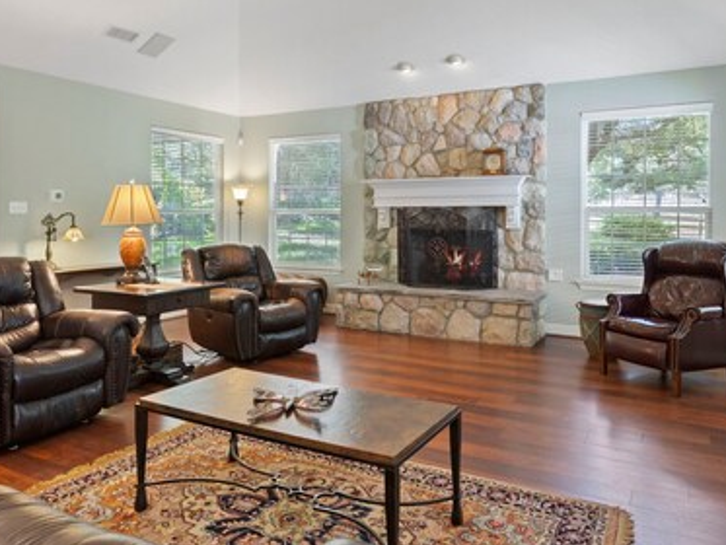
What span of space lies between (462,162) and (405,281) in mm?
1467

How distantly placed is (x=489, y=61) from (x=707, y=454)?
3.91 meters

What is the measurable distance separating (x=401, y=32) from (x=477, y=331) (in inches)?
117

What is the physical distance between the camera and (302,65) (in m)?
6.19

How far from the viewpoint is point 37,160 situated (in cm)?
547

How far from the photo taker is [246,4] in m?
5.26

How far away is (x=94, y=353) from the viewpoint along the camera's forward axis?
353 centimetres

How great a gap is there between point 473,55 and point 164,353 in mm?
3831

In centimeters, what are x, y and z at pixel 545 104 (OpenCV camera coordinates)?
(186, -171, 576)

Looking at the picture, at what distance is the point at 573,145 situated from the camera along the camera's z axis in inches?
225

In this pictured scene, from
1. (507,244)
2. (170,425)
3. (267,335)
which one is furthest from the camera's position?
(507,244)

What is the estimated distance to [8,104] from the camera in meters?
5.21

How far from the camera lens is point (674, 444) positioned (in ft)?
10.5

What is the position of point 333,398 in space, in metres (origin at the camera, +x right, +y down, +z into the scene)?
(-0.12, 0.52, 2.54)

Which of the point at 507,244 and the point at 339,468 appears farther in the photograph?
the point at 507,244

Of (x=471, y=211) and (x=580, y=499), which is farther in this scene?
(x=471, y=211)

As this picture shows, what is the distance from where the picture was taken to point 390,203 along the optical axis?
21.6ft

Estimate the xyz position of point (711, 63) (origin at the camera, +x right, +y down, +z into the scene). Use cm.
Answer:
(309, -186, 495)

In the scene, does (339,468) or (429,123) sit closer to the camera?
(339,468)

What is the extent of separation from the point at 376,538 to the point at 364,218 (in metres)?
4.92

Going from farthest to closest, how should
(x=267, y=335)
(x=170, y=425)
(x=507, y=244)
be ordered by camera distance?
(x=507, y=244) → (x=267, y=335) → (x=170, y=425)

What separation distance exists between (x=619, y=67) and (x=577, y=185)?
1183mm

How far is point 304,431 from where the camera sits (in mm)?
2195
